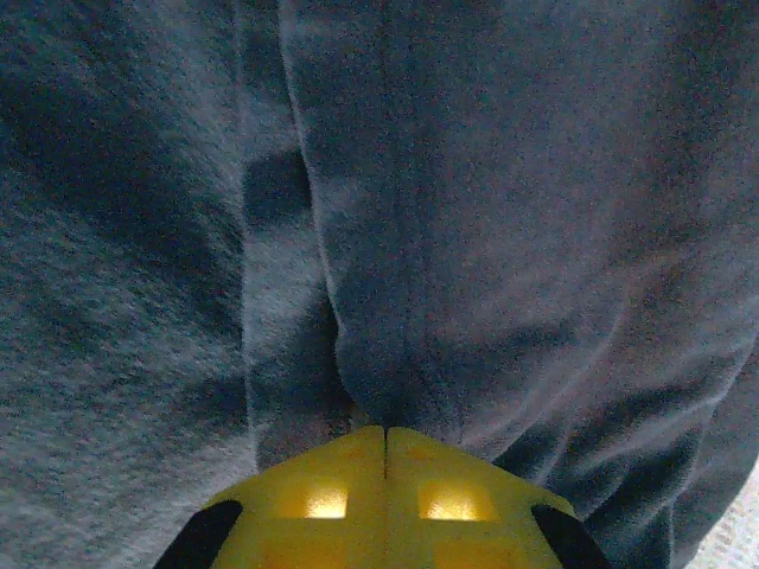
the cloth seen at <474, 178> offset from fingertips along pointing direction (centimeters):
3.1
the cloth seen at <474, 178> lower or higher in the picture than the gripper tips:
higher
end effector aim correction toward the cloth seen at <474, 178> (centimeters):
1.9 to the right, 4.8 up
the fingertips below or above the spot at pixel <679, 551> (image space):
above
